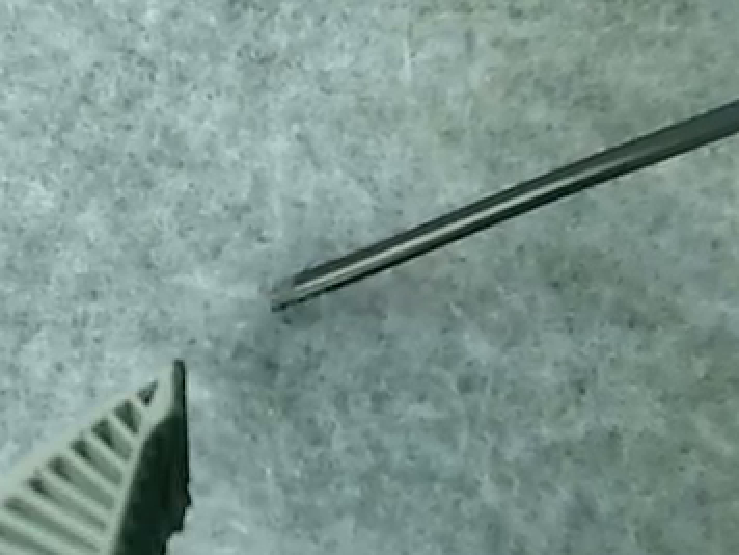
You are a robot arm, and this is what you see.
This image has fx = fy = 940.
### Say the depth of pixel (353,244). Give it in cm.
about 16.0 centimetres

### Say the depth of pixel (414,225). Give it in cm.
about 16.3 centimetres

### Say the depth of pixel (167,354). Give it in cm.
about 15.4 centimetres

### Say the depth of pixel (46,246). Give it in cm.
about 15.1 centimetres

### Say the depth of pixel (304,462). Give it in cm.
about 15.7 centimetres

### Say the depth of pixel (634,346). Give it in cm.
about 16.8 centimetres

